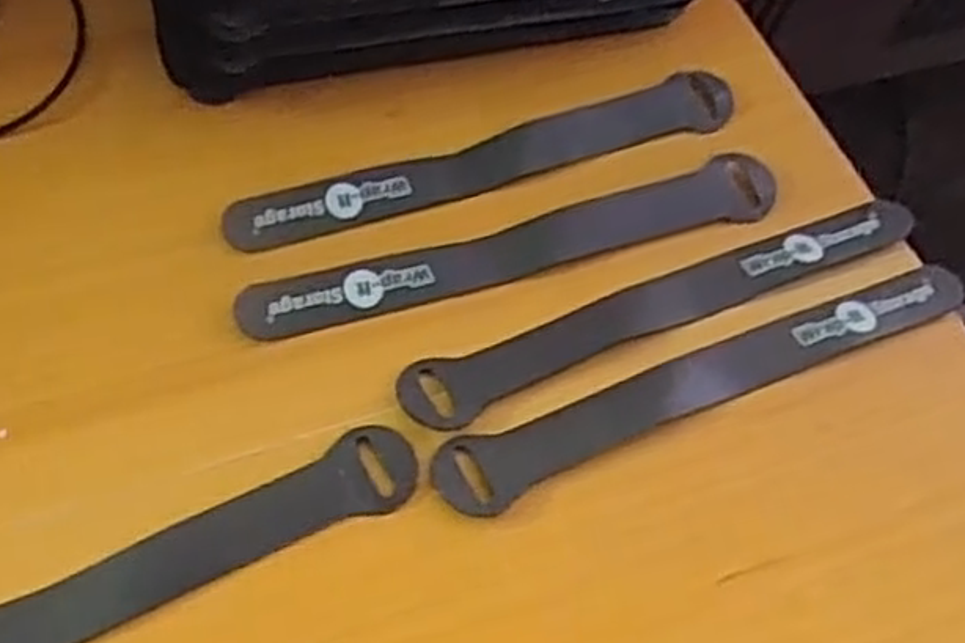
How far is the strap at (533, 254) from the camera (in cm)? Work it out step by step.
Edges: (234, 317), (773, 179)
Actual size ≈ 19.0 cm
Apparent size = √((773 - 234)² + (317 - 179)²) = 556 px
Focal length ≈ 1040 px
Depth = focal length × actual size / apparent size = 1040 × 19.0 / 556 = 35.5 cm
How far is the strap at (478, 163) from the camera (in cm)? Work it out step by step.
Edges: (221, 234), (731, 93)
Actual size ≈ 19.0 cm
Apparent size = √((731 - 221)² + (234 - 93)²) = 529 px
Depth = focal length × actual size / apparent size = 1040 × 19.0 / 529 = 37.4 cm
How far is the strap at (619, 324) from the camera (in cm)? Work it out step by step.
Edges: (402, 409), (911, 227)
Actual size ≈ 18.0 cm
Apparent size = √((911 - 402)² + (409 - 227)²) = 541 px
Depth = focal length × actual size / apparent size = 1040 × 18.0 / 541 = 34.6 cm
